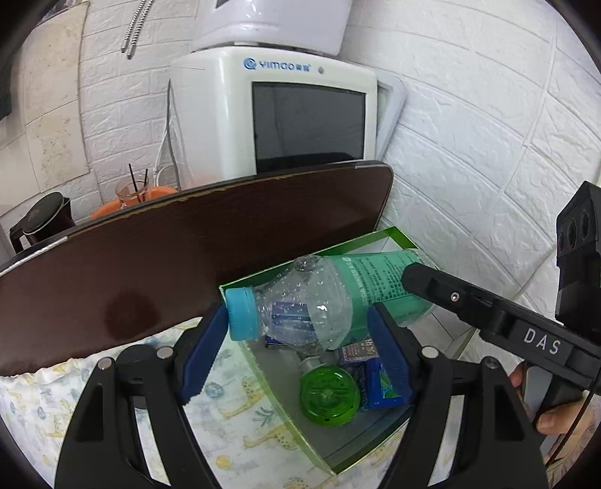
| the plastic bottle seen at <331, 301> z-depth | 5 inches |
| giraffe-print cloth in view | yes |
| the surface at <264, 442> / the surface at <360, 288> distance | 8 inches |
